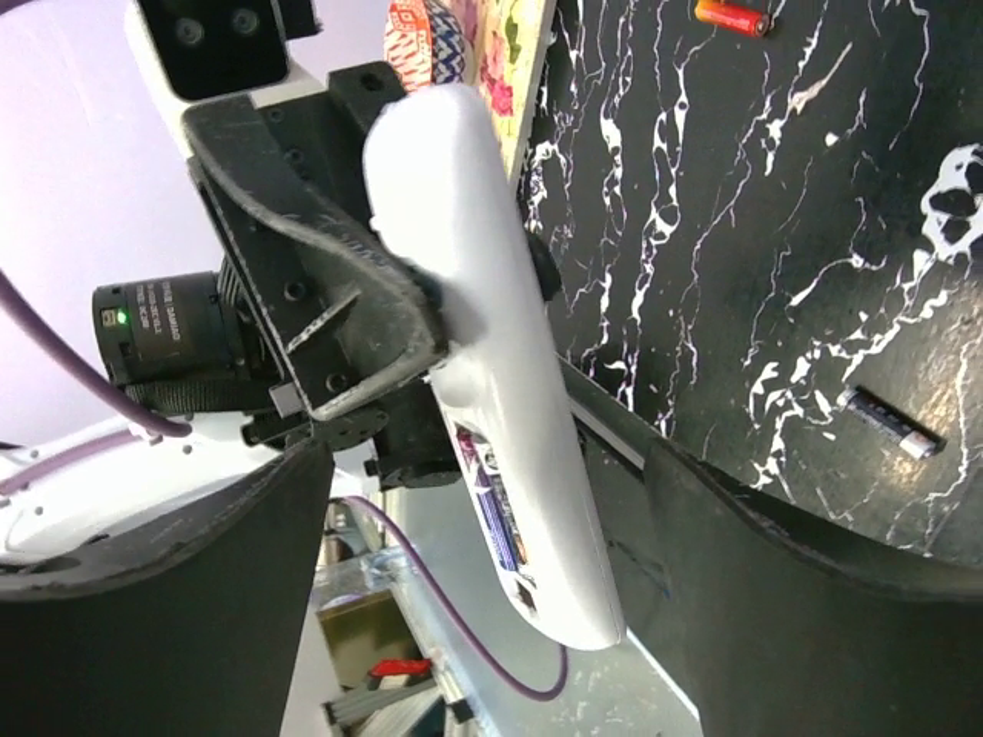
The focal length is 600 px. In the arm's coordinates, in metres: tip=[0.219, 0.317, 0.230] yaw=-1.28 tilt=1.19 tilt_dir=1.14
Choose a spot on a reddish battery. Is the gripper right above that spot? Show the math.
Reddish battery: at (748, 22)
Going straight down, the gripper lands at: (490, 453)
Offset right in the picture ~ -0.101 m (measured parallel to the ground, though from here the point appears right of the landing spot)
Offset up in the picture ~ 0.159 m
Picture right, in the arm's axes = (cos(yaw), sin(yaw)) = (cos(-1.28), sin(-1.28)) = (0.287, -0.958)
Picture up, in the arm's axes = (-sin(yaw), cos(yaw)) = (0.958, 0.287)
Move = offset right * picture right + offset up * picture up = -0.101 * (0.287, -0.958) + 0.159 * (0.958, 0.287) = (0.123, 0.142) m
New position = tip + move = (0.219, 0.317) + (0.123, 0.142) = (0.342, 0.459) m
Distance to move = sqrt(0.123**2 + 0.142**2) = 0.188 m
Lined up (within 0.02 m)? 0.188 >= 0.02, so no
